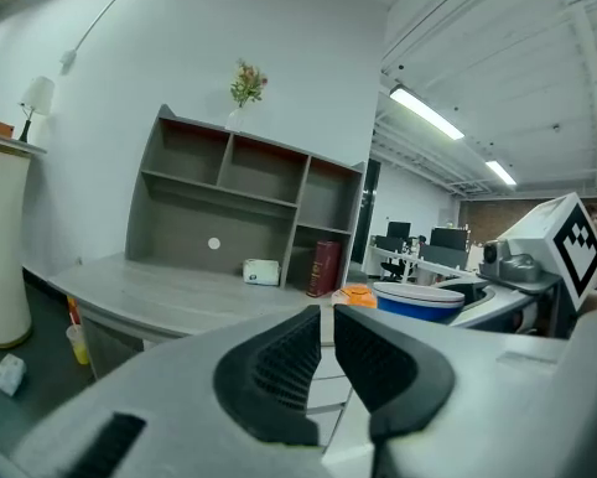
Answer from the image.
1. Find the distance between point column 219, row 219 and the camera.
Around 0.773 m.
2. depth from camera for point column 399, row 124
Around 2.382 m.
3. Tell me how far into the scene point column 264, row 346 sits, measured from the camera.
Around 0.071 m.
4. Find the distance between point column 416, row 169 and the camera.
Around 3.501 m.
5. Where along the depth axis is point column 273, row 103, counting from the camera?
Around 0.746 m.
